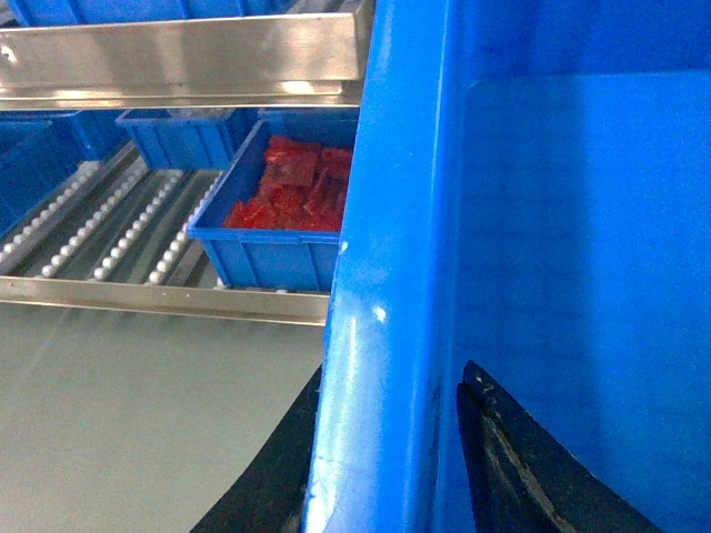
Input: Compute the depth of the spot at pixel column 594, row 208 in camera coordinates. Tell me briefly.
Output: Roughly 24.6 cm.
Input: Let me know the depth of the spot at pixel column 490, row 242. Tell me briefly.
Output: Roughly 23.8 cm.
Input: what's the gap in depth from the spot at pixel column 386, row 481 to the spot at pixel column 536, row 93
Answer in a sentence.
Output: Depth difference is 20.7 cm.
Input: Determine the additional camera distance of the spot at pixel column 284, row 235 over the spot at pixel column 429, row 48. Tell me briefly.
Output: Roughly 77.8 cm farther from the camera.
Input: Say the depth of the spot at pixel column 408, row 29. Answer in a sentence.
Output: The spot at pixel column 408, row 29 sits about 9.3 cm away.
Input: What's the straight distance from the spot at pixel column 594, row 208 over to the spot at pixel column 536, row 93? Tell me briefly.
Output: About 7.9 cm, straight-line.
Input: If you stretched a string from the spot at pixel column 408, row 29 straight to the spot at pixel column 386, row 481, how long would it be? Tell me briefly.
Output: Roughly 8.5 cm.
